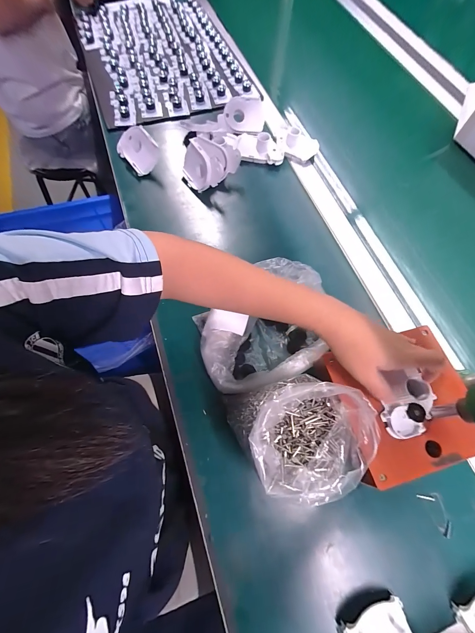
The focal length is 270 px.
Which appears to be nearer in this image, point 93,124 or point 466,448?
point 466,448

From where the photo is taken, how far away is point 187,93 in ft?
1.986

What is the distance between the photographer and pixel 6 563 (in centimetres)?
15.4

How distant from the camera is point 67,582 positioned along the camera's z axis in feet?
0.529

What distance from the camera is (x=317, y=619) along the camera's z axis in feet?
0.955

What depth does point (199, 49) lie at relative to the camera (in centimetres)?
66.4

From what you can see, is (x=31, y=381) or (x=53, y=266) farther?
(x=53, y=266)

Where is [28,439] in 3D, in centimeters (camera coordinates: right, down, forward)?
(-14.3, 8.5, 18.2)

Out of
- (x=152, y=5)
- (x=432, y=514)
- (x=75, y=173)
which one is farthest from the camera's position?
(x=75, y=173)

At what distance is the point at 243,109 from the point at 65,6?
57.0 centimetres

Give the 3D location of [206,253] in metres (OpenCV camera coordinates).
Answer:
(-0.035, -0.070, 0.300)

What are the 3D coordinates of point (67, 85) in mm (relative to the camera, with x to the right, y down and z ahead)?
(-479, -650, 759)

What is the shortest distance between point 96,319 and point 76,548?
18.1cm

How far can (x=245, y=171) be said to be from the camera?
0.543 m

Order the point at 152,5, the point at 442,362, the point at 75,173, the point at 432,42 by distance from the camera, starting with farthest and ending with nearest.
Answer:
the point at 432,42
the point at 75,173
the point at 152,5
the point at 442,362

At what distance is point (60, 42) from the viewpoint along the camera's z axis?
0.699 meters

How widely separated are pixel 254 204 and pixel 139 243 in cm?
32.3

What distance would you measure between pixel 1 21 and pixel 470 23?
1.460 m

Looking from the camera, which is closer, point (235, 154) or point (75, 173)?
point (235, 154)

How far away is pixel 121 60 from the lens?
0.651 m

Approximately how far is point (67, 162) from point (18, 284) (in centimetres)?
92.5

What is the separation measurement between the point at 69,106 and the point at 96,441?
95.5 centimetres

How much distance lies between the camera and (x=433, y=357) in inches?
10.41
